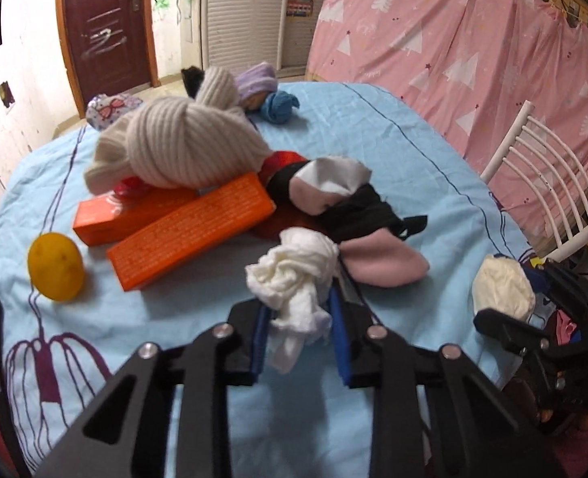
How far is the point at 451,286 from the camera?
0.461 ft

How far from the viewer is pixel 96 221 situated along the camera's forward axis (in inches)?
4.63

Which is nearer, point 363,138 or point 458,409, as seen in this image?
point 458,409

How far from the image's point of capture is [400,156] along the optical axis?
22.2cm

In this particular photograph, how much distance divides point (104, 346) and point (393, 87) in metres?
1.594

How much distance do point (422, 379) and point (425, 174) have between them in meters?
0.200

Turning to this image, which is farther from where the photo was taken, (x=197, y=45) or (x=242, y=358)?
(x=197, y=45)

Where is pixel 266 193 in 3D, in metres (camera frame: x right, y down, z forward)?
(-0.014, -0.023, 0.126)

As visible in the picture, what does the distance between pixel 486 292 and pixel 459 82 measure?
4.452ft

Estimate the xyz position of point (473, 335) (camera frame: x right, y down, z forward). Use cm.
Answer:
(11.2, 6.3, 11.8)

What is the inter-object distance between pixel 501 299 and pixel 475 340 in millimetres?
31

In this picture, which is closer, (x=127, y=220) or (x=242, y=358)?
(x=242, y=358)

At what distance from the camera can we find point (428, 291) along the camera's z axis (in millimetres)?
136

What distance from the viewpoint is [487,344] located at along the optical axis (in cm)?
11.4

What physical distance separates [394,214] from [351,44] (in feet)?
5.476

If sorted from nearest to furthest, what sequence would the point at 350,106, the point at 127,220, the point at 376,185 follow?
the point at 127,220, the point at 376,185, the point at 350,106

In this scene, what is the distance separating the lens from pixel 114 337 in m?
0.102

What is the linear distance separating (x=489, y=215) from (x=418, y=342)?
0.517 feet

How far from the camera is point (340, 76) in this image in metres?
1.417

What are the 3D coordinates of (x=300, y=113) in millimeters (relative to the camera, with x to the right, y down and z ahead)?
(6, -134, 244)

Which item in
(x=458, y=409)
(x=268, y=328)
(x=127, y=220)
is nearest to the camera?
(x=458, y=409)

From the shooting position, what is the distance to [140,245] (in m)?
0.107

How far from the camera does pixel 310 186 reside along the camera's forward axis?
124 mm
